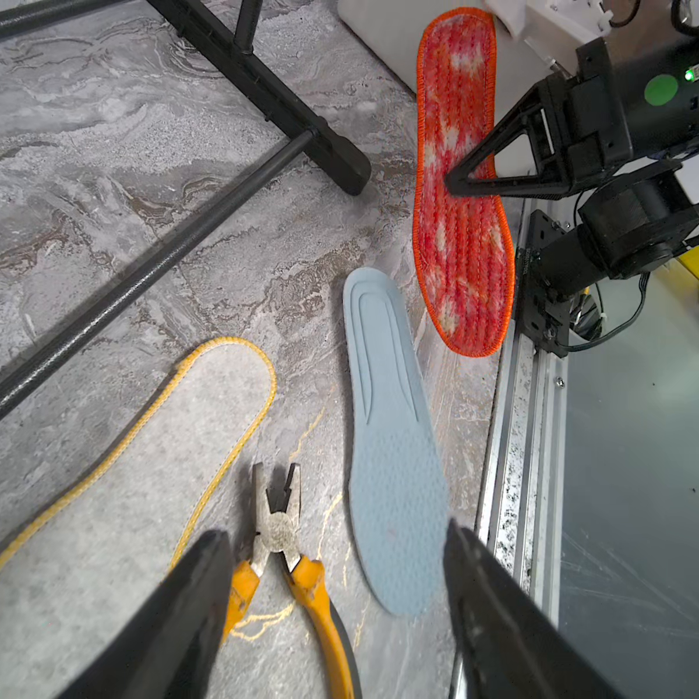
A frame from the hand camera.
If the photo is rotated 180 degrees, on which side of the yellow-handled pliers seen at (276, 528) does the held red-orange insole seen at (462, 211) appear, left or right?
left

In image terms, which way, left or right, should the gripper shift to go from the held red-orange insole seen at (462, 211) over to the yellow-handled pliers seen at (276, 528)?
left

